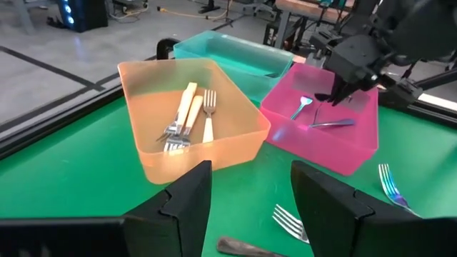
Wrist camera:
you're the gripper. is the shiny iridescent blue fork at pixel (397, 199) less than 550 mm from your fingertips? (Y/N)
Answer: Y
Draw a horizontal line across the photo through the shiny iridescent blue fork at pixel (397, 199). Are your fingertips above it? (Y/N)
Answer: Y
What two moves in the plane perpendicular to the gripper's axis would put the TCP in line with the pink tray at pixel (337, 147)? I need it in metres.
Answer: Right 0.145 m, down 0.082 m
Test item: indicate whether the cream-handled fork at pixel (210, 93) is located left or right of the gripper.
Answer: Left
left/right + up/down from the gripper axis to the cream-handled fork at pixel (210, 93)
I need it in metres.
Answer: Left 0.055 m, down 0.037 m
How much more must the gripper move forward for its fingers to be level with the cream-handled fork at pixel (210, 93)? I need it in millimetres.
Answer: 392 mm
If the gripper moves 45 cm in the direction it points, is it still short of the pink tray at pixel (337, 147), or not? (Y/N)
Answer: N
